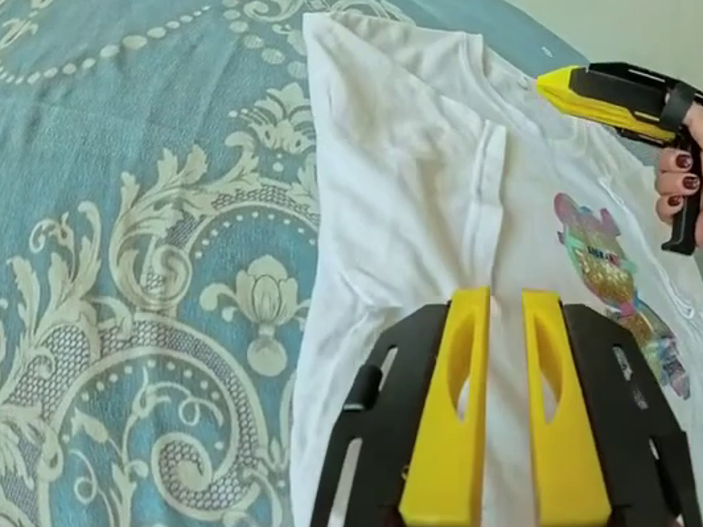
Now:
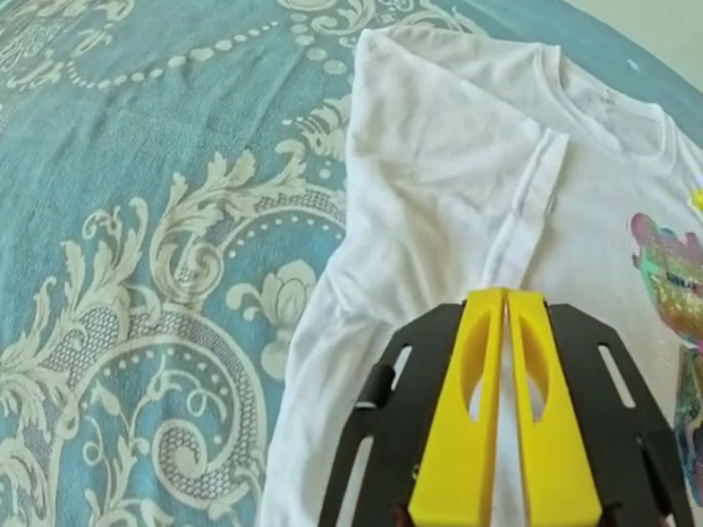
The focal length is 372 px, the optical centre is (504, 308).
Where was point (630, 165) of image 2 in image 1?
[548, 149]
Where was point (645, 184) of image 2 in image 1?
[562, 166]
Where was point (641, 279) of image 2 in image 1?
[567, 253]
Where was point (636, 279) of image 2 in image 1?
[563, 253]
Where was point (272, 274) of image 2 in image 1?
[243, 271]
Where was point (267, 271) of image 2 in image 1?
[237, 269]
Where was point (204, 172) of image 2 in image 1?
[154, 170]
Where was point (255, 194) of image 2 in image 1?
[211, 191]
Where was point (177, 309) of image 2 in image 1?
[150, 318]
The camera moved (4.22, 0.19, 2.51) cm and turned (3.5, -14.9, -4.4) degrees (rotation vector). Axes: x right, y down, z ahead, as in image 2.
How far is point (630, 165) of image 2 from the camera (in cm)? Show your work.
Same point in image 1: (548, 149)
Lens distortion: too large to triangulate
Estimated depth: about 45.4 cm
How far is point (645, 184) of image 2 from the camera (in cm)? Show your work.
Same point in image 1: (562, 166)
Lens distortion: too large to triangulate
Estimated depth: about 45.3 cm
